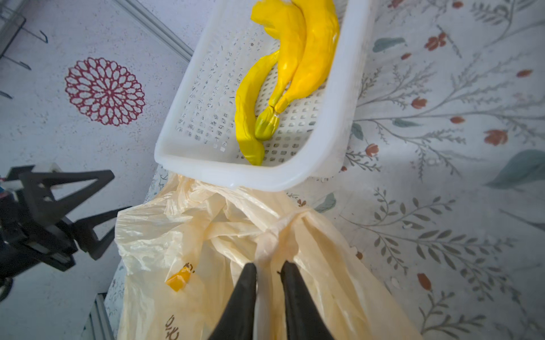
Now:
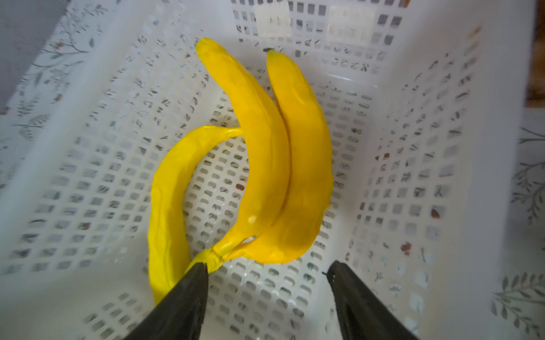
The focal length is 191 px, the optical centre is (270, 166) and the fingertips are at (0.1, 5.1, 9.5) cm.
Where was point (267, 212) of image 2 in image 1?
[292, 52]
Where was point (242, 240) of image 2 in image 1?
[283, 87]
